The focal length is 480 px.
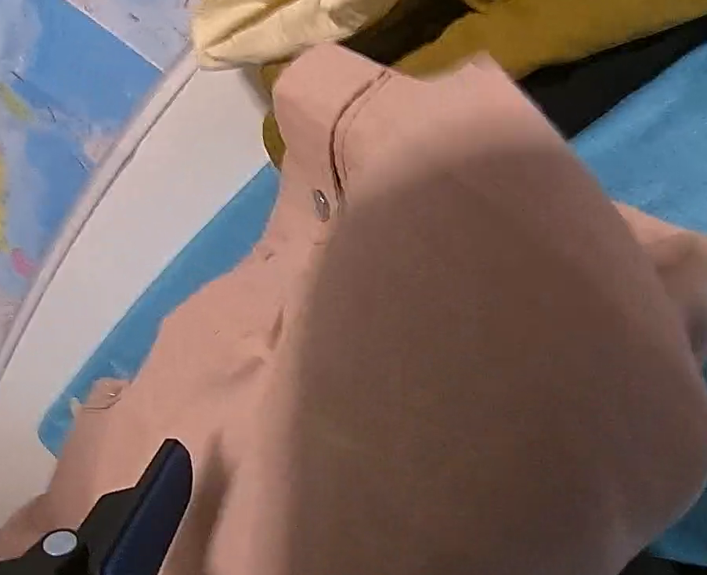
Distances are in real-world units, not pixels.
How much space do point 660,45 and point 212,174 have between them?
1.160 feet

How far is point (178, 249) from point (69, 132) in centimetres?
15.8

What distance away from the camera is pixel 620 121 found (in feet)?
0.521

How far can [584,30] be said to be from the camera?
0.148 m

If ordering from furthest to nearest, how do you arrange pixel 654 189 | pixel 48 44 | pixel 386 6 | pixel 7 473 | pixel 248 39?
pixel 7 473 → pixel 48 44 → pixel 248 39 → pixel 386 6 → pixel 654 189

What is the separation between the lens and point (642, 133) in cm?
14.6

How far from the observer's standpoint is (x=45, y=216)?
417 mm

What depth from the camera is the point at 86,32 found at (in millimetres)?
313

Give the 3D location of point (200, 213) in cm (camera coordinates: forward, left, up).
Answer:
(42.6, 14.0, 7.0)

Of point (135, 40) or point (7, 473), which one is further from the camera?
point (7, 473)

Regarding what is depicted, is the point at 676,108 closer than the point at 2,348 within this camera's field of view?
Yes

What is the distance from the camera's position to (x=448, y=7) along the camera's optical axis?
200mm

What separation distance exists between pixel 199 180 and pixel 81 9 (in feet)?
0.627

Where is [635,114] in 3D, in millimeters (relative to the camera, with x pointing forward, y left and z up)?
(154, -108, 68)

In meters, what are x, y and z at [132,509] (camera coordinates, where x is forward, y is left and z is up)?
(0.079, 0.043, -0.043)

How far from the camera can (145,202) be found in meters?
0.416

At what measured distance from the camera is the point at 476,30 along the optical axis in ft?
0.584

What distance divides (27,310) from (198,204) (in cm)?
28.6

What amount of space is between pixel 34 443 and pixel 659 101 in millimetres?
921

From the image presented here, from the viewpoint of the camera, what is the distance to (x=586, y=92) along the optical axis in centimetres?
17.0

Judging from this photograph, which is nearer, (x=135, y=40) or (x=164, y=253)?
(x=135, y=40)

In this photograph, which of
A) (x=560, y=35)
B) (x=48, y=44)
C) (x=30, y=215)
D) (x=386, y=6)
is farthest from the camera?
(x=30, y=215)
